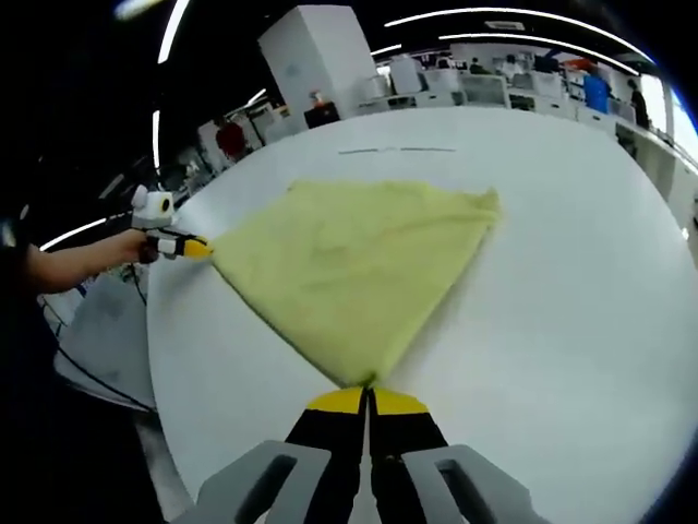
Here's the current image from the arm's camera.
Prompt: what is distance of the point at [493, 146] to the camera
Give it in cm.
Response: around 31.1 centimeters

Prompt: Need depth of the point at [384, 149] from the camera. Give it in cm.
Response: around 42.2 centimeters

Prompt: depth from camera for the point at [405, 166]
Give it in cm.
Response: around 32.7 centimeters

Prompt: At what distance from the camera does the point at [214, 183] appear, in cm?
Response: around 120.3 centimeters

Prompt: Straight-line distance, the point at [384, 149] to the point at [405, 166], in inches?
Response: around 5.3 inches

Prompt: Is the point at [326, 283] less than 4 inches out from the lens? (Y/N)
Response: N

